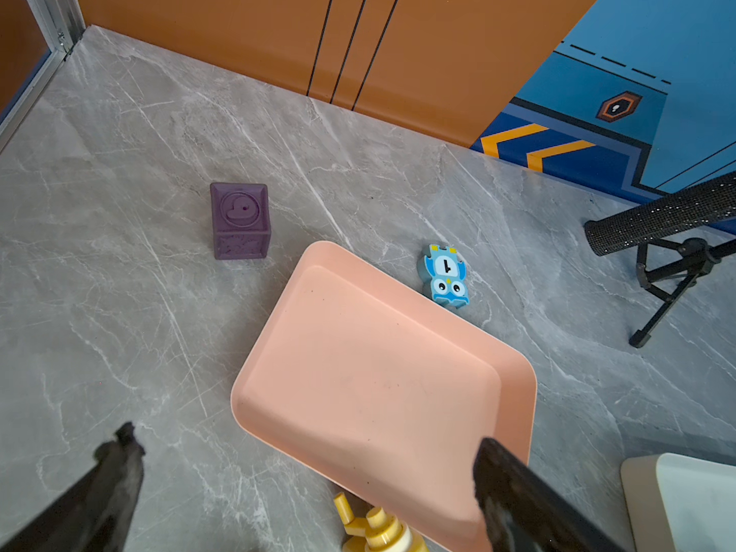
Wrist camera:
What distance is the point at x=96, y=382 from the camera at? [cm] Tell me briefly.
The distance from the camera to the point at x=96, y=382 is 26.0 centimeters.
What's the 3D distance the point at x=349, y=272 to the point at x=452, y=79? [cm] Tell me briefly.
From the point at x=349, y=272 to the point at x=452, y=79 it is 29.8 centimeters.
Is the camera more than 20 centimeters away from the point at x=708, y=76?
Yes
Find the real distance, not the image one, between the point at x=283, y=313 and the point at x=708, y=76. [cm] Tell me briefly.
Taking depth into account, the point at x=283, y=313 and the point at x=708, y=76 are 57.8 centimeters apart.
